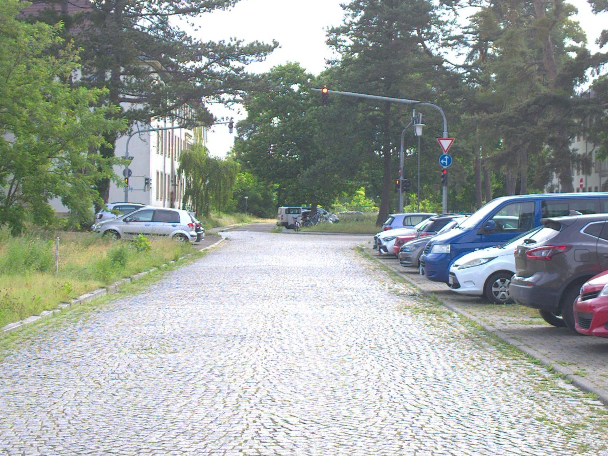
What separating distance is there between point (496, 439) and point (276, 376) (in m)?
3.73

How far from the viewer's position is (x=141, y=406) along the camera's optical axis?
10.8 meters

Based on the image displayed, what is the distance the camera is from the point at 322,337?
1680 centimetres

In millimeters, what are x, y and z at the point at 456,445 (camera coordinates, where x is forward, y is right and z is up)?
(9280, 1024, -1445)

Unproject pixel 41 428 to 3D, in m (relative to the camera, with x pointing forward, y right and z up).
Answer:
(9.84, -1.87, -1.42)

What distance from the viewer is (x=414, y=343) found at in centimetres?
1662

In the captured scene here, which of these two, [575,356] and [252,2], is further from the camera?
[252,2]

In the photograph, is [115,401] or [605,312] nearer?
[115,401]

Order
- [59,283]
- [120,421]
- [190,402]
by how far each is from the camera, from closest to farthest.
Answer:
[120,421], [190,402], [59,283]

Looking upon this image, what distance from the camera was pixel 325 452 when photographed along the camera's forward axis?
8892 millimetres

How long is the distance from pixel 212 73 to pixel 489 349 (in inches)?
2170

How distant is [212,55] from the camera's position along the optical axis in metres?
71.5

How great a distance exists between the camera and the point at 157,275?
32.0 m

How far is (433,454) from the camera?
8.87m

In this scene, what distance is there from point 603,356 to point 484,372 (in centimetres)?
248

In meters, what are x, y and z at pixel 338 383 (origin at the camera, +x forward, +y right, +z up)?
(12.45, 0.31, -1.39)

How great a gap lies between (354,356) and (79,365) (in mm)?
3017

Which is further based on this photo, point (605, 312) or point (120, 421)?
point (605, 312)

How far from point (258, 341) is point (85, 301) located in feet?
22.5

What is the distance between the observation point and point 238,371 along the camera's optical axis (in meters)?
13.3

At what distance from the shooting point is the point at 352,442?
925 centimetres

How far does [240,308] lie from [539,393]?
31.3 feet

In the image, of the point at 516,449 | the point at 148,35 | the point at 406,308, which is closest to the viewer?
the point at 516,449
